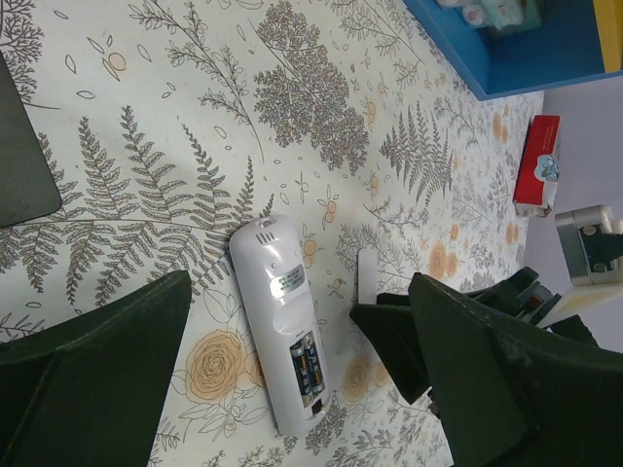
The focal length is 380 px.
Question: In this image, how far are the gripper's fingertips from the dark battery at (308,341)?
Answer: 10.0 cm

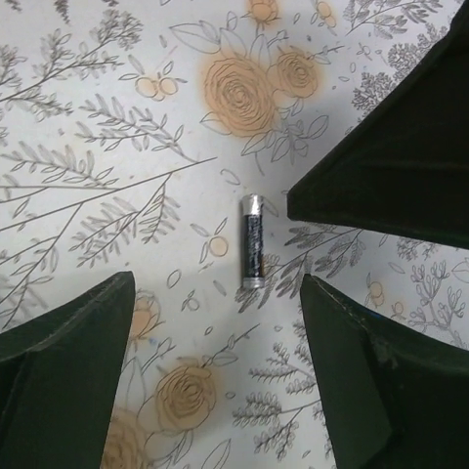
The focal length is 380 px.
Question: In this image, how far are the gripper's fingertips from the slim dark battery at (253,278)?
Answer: 3.0 cm

